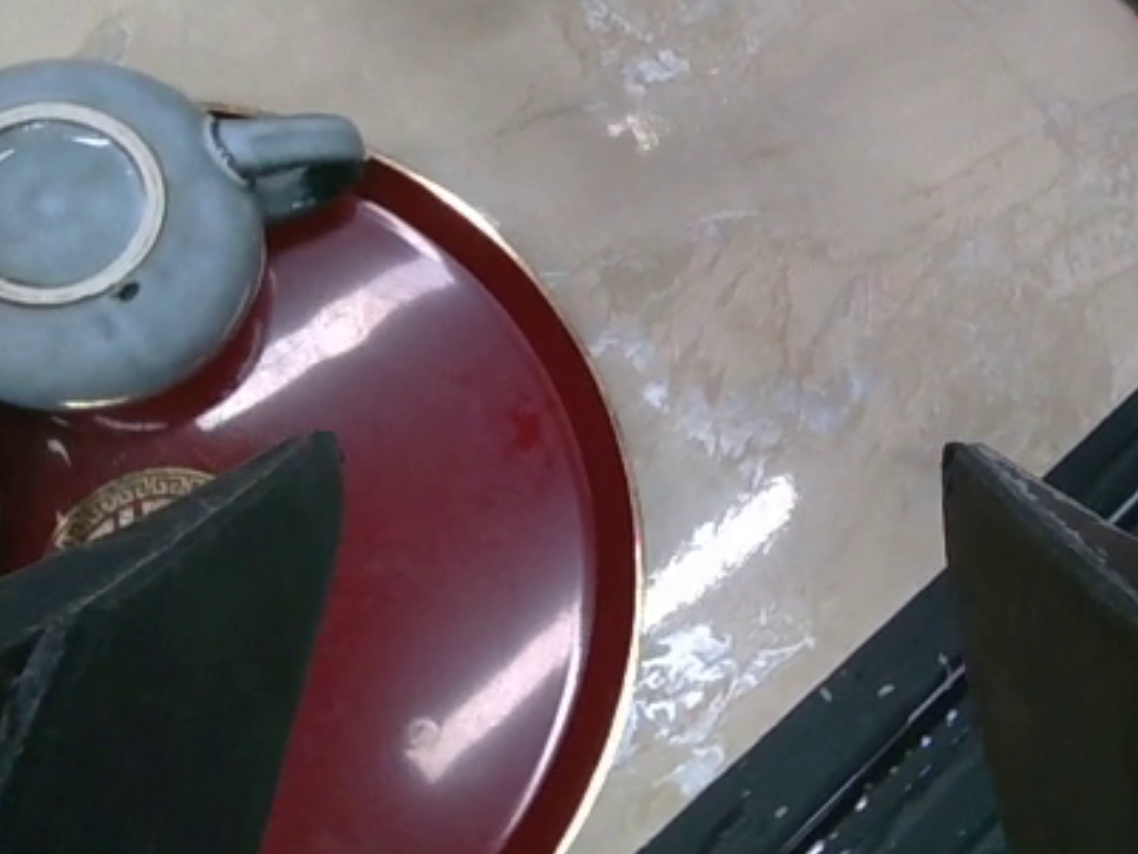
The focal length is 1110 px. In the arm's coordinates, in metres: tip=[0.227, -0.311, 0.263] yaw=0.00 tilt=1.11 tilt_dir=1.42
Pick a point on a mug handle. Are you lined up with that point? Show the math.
Mug handle: pixel (299, 160)
Where the gripper would land if it went straight down: (457, 519)
Offset right in the image ≈ -0.057 m
Offset up in the image ≈ 0.099 m
Image right, in the arm's axes = (cos(yaw), sin(yaw)) = (cos(0.00), sin(0.00)) = (1.000, 0.000)
Image up, in the arm's axes = (-sin(yaw), cos(yaw)) = (0.000, 1.000)
Move = offset right × image right + offset up × image up = -0.057 × (1.000, 0.000) + 0.099 × (0.000, 1.000) = (-0.057, 0.099) m
New position = tip + move = (0.227, -0.311) + (-0.057, 0.099) = (0.170, -0.212) m
Distance to move = √((-0.057)² + 0.099²) = 0.114 m
Lined up (within 0.02 m)? 0.114 ≥ 0.02, so no
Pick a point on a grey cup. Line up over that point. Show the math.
Grey cup: pixel (66, 217)
Where the gripper would land if it went straight down: (457, 519)
Offset right in the image ≈ -0.110 m
Offset up in the image ≈ 0.071 m
Image right, in the arm's axes = (cos(yaw), sin(yaw)) = (cos(0.00), sin(0.00)) = (1.000, 0.000)
Image up, in the arm's axes = (-sin(yaw), cos(yaw)) = (0.000, 1.000)
Move = offset right × image right + offset up × image up = -0.110 × (1.000, 0.000) + 0.071 × (0.000, 1.000) = (-0.110, 0.071) m
New position = tip + move = (0.227, -0.311) + (-0.110, 0.071) = (0.117, -0.240) m
Distance to move = √((-0.110)² + 0.071²) = 0.131 m
Lined up before moving (within 0.02 m)? 0.131 ≥ 0.02, so no
